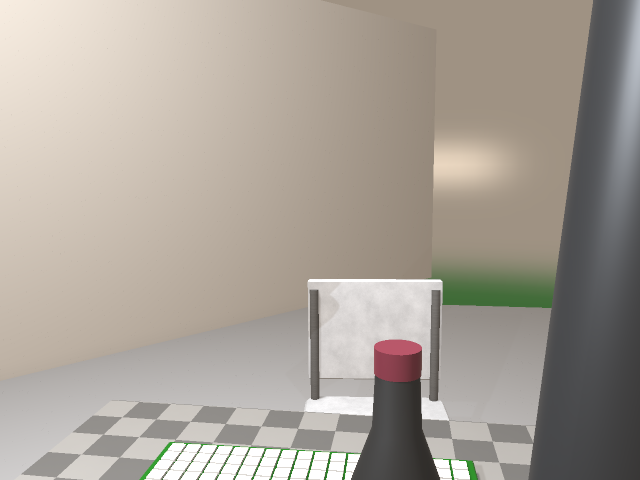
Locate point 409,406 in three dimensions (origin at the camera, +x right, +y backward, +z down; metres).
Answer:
(0.055, -0.338, 0.102)

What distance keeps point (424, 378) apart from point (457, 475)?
1207mm

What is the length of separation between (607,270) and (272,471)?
1.718ft

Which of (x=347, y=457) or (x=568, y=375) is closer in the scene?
(x=568, y=375)

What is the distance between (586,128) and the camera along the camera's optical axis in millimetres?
158

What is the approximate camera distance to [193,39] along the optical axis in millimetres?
3726

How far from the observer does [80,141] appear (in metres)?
3.30

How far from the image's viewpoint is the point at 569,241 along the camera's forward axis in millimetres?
165

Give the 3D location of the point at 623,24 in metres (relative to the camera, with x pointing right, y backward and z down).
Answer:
(0.080, -0.145, -0.057)

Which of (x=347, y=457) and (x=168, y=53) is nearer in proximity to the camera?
(x=347, y=457)

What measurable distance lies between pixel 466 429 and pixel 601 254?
2.057 feet

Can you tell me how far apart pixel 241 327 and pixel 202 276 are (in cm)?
49.2

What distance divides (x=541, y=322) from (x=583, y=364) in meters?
4.36

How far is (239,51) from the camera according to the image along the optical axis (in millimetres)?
3976

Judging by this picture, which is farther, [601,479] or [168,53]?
[168,53]

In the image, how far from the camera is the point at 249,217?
13.707 ft

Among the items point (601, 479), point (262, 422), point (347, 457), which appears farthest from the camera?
point (262, 422)

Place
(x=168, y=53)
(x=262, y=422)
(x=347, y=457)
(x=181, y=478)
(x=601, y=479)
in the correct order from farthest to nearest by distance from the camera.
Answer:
(x=168, y=53), (x=262, y=422), (x=347, y=457), (x=181, y=478), (x=601, y=479)

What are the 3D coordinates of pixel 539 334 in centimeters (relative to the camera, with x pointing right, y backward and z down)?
(154.5, -388.9, 66.5)

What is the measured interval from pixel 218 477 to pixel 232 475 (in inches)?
0.58

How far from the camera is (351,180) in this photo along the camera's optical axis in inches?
191.80

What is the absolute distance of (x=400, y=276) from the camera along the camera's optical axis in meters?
5.46

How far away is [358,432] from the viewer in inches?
28.08
